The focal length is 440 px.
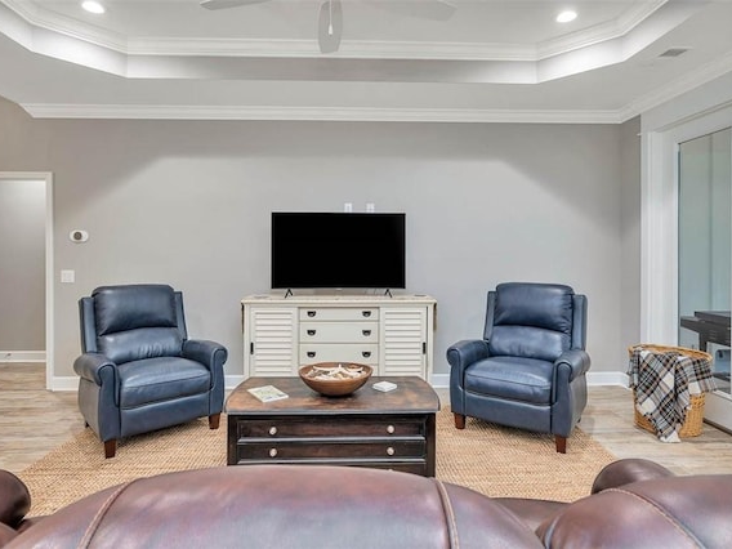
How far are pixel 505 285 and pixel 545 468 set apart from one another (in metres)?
1.47

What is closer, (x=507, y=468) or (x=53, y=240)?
(x=507, y=468)

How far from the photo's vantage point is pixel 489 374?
3.10 metres

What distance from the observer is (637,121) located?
13.9 ft

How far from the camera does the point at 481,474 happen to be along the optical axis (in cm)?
257

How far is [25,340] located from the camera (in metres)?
5.27

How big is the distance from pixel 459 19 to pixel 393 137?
1.39 metres

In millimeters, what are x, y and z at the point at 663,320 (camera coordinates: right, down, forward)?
(2710, 418, 4058)

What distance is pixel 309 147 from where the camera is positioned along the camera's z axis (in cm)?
429

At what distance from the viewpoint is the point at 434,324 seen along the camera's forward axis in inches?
162

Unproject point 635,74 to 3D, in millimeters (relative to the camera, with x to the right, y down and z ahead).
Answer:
(2102, -1562, 3457)

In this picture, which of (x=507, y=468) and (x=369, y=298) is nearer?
(x=507, y=468)

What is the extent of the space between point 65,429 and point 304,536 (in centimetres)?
357

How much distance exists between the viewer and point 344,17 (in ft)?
9.88

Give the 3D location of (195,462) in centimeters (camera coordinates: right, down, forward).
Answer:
(-107, 117, 269)

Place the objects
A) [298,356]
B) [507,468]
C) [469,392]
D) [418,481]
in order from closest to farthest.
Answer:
1. [418,481]
2. [507,468]
3. [469,392]
4. [298,356]

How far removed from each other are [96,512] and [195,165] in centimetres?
416

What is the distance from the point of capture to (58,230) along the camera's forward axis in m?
4.15

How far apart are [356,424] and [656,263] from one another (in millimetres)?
3352

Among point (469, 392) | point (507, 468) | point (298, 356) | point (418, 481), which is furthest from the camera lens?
point (298, 356)

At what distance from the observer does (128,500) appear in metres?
0.54

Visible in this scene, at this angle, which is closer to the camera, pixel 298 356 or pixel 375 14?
pixel 375 14

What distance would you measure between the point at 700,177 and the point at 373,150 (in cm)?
282
